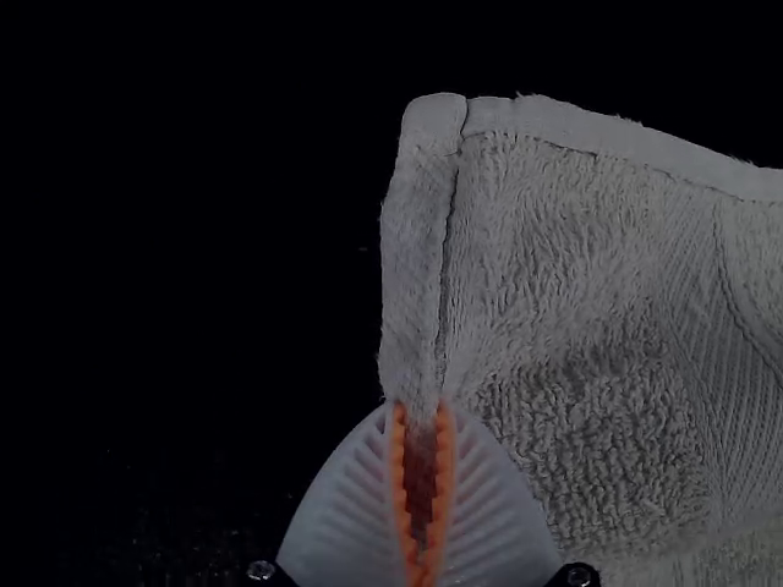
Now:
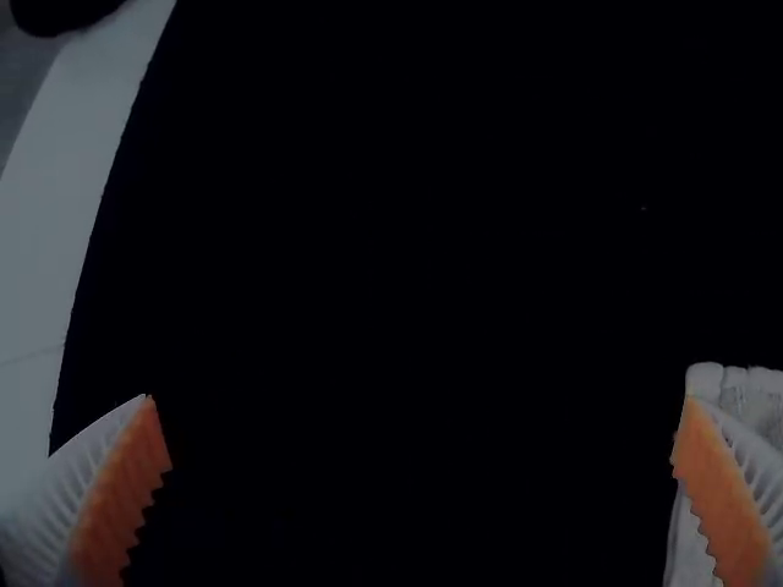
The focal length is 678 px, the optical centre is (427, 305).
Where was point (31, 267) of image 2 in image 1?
out of view
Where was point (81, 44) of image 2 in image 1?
out of view
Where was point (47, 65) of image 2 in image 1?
out of view
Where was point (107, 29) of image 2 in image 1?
out of view
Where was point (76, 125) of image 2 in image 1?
out of view
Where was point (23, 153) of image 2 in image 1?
out of view
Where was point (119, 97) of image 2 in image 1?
out of view
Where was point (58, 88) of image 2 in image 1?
out of view
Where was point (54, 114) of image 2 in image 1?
out of view
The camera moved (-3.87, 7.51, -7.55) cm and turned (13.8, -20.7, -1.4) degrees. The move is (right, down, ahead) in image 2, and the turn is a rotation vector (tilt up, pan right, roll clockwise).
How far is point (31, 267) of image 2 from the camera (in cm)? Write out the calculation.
Match in image 1: out of view, so can't triangulate
Estimated depth: about 42.3 cm
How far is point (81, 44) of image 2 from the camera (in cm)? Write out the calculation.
Match in image 1: out of view, so can't triangulate
Estimated depth: about 60.6 cm
